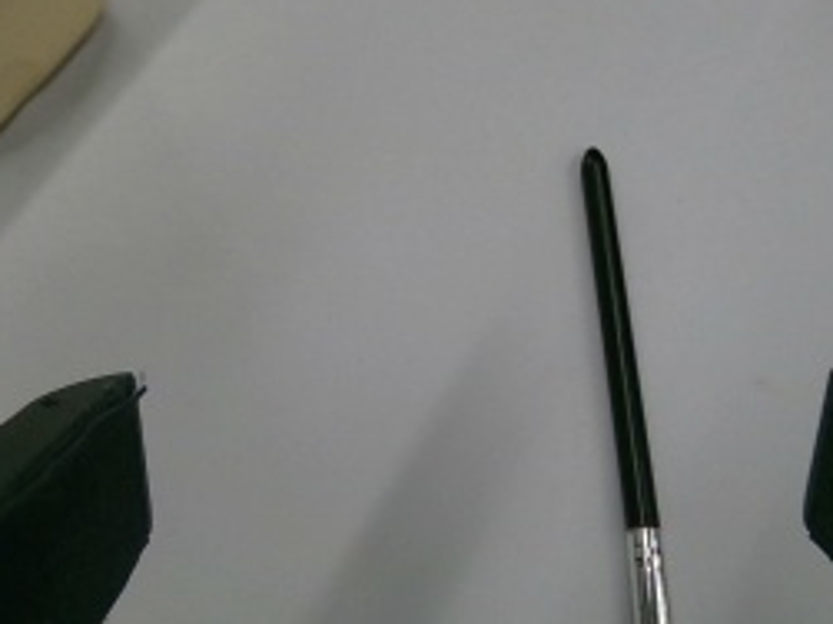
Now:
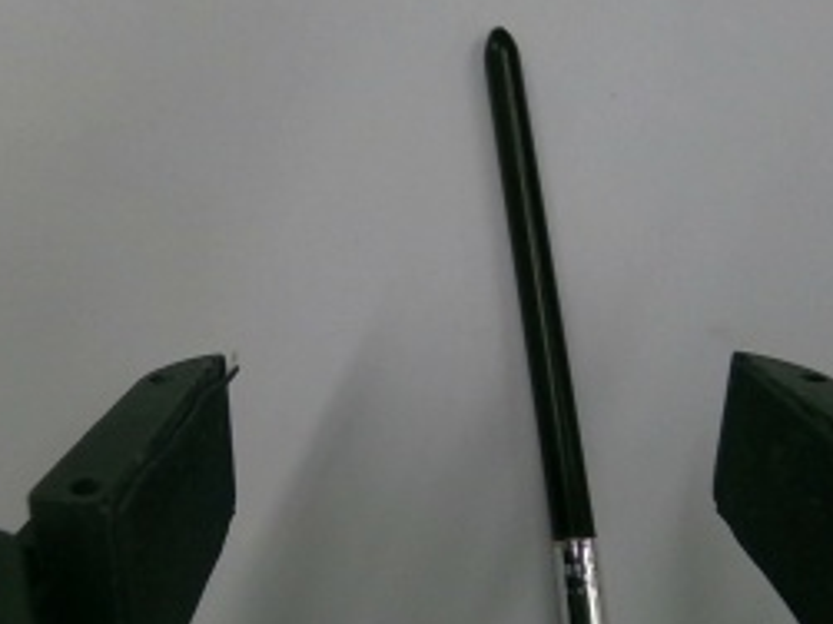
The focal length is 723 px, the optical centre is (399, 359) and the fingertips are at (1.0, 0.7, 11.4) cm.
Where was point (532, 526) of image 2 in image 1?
[607, 521]
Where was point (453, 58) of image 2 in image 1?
[555, 168]
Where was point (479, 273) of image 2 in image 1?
[571, 327]
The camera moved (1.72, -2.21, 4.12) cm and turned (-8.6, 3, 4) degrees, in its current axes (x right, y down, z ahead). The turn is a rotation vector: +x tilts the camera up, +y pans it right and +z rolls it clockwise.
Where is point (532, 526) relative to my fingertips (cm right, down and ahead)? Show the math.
In image 1: (607, 521)
Lens distortion: small
Corrected for the turn = (607, 521) rotated by (8.6, -3, -4) degrees = (569, 396)
Parallax in y = 396 - 526 = -130 px
Pixels from centre = 396 - 359 = 37 px
Depth = (focal length * move down - pixels from centre * move ahead) / parallax = (723 * (-2.21) - 37 * 4.12) / (-130) = (-1597.83 - 152.44) / (-130) = -1750.27 / (-130) = 13.5 cm
Right of the camera = (x - centre x) * depth / focal length = (532 - 399) * 13.5 / 723 = 2.5 cm
Down from the camera = (y - centre y) * depth / focal length = (526 - 359) * 13.5 / 723 = 3.1 cm
Offset = (right, down, depth) - fingertips = (2.5, 3.1, 13.5) - (1.0, 0.7, 11.4) = (1.5, 2.4, 2.1) cm
Between the fingers? no
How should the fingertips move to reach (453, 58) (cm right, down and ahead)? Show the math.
In image 1: (555, 168)
Lens distortion: small
Corrected for the turn = (555, 168) rotated by (8.6, -3, -4) degrees = (505, 39)
Parallax in x = 505 - 453 = 52 px
Pixels from centre = 505 - 399 = 106 px
Depth = (focal length * move right - pixels from centre * move ahead) / parallax = (723 * 1.72 - 106 * 4.12) / 52 = (1243.56 - 436.72) / 52 = 806.84 / 52 = 15.5 cm
Right of the camera = (x - centre x) * depth / focal length = (453 - 399) * 15.5 / 723 = 1.2 cm
Down from the camera = (y - centre y) * depth / focal length = (58 - 359) * 15.5 / 723 = -6.5 cm
Offset = (right, down, depth) - fingertips = (1.2, -6.5, 15.5) - (1.0, 0.7, 11.4) = (0.2, -7.2, 4.1) cm
Between the fingers? no
